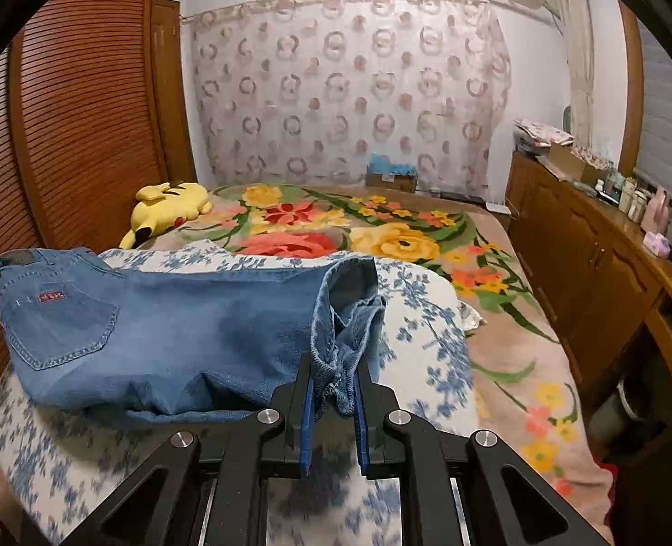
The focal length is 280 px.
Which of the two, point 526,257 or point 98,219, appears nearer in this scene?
point 98,219

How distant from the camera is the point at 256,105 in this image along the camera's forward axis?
1.712 meters

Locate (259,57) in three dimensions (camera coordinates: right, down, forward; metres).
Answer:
(-0.487, -1.439, 1.501)

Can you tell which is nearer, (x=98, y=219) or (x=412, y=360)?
(x=412, y=360)

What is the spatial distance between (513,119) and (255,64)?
172.5 centimetres

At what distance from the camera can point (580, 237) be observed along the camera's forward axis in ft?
3.239

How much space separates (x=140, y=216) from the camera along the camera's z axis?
0.868m

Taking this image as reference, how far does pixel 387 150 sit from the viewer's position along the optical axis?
70.40 inches

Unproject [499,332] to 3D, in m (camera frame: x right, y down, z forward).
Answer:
(0.394, 0.136, 0.618)

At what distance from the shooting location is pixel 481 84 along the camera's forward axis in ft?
4.553

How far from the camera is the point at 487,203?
1775 millimetres

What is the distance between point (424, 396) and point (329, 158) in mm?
1861

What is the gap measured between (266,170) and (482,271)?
1661mm

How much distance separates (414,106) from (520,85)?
775 mm

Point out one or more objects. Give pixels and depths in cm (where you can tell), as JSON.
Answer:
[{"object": "cushion", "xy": [427, 309], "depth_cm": 33.5}, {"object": "flowered blanket", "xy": [381, 235], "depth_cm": 97.8}, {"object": "pants", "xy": [174, 326]}, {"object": "wooden dresser", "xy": [587, 263]}]

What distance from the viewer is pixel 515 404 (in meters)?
0.458

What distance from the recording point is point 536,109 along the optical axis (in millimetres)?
1395

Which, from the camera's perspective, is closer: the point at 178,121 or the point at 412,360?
the point at 412,360
